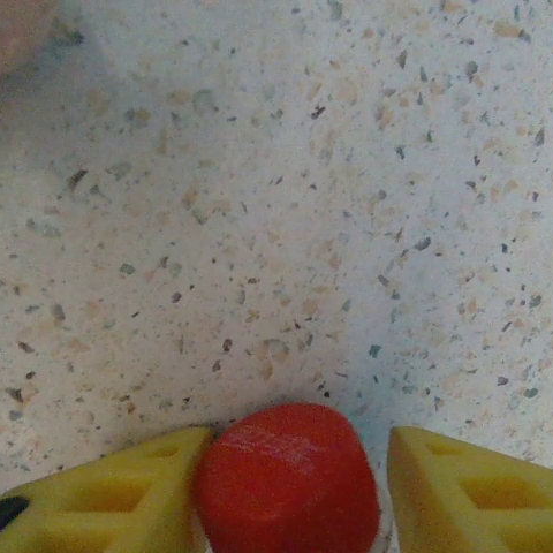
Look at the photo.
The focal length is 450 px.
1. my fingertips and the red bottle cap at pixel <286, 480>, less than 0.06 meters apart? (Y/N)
Y
